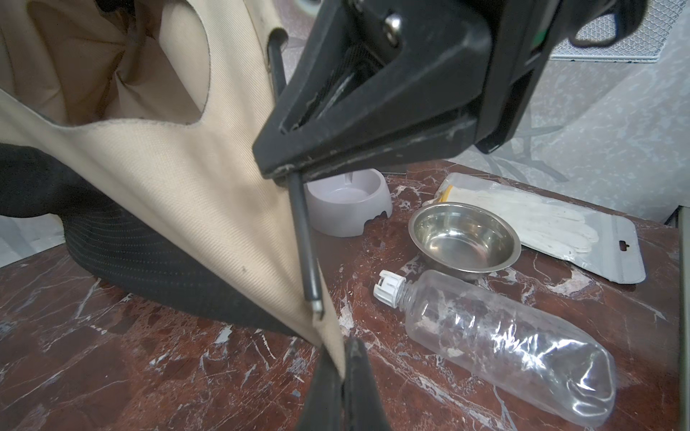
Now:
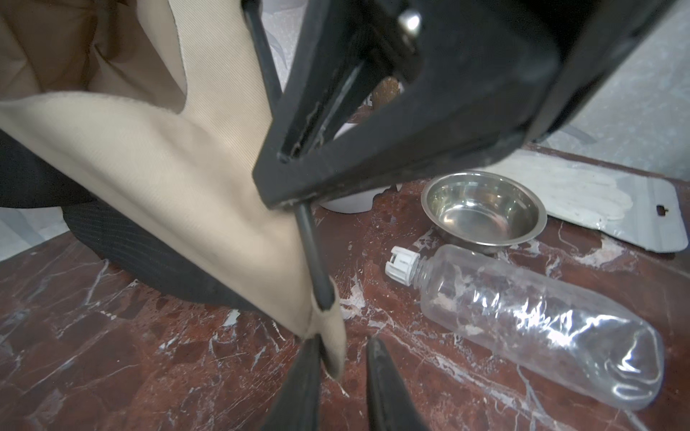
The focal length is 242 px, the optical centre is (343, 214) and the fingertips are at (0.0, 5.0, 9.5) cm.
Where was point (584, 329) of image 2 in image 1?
[549, 350]
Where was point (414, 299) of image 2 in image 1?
[400, 321]
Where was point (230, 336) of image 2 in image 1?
[221, 353]
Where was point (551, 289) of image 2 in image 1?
[520, 313]
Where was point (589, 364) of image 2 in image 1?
[554, 383]
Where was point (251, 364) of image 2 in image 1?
[241, 381]
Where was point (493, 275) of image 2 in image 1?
[471, 300]
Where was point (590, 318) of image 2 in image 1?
[553, 340]
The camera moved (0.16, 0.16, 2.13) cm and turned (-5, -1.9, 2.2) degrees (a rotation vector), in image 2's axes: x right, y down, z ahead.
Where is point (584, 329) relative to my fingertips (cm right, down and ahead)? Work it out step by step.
In image 1: (549, 350)
Lens distortion: small
Without the rotation = (549, 350) rotated by (5, 1.9, -2.2) degrees = (559, 319)
Parallax in x = 559 - 584 = -25 px
Pixels from centre = 559 - 343 = 216 px
Depth = (focal length * move right - pixels from centre * move ahead) / parallax = (242 * 0.16 - 216 * 2.13) / (-25) = (38.72 - 460.08) / (-25) = -421.36 / (-25) = 16.9 cm
Right of the camera: about 16.9 cm
Down from the camera: about 7.5 cm
Offset = (right, down, depth) - fingertips = (16.9, 7.5, 16.9) - (0.0, 5.0, 9.5) = (16.9, 2.5, 7.4) cm
Between the fingers? no
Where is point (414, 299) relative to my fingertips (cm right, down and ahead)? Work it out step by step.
In image 1: (400, 321)
Lens distortion: small
Without the rotation = (400, 321) rotated by (5, 1.9, -2.2) degrees = (410, 295)
Parallax in x = 410 - 414 = -4 px, too small to triangulate
Estimated depth: about 26.0 cm
Right of the camera: about 7.7 cm
Down from the camera: about 8.6 cm
Offset = (right, down, depth) - fingertips = (7.7, 8.6, 26.0) - (0.0, 5.0, 9.5) = (7.7, 3.6, 16.5) cm
Between the fingers? no
